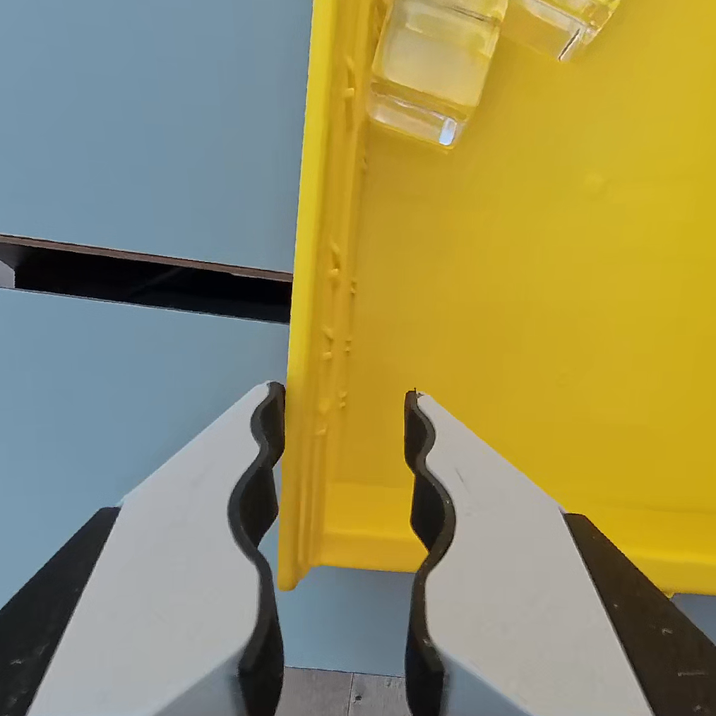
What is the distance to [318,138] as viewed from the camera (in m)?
0.143

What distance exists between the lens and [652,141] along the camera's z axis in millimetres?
247

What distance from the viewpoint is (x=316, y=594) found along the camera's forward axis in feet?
0.810

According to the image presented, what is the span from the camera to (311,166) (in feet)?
0.469

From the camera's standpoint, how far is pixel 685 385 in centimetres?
24.9

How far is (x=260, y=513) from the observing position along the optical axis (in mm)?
100

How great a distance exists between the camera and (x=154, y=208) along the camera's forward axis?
0.241 metres

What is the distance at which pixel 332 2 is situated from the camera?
14.3cm

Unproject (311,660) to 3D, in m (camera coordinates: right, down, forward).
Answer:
(-0.023, 0.145, 0.247)

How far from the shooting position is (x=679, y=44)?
0.808ft
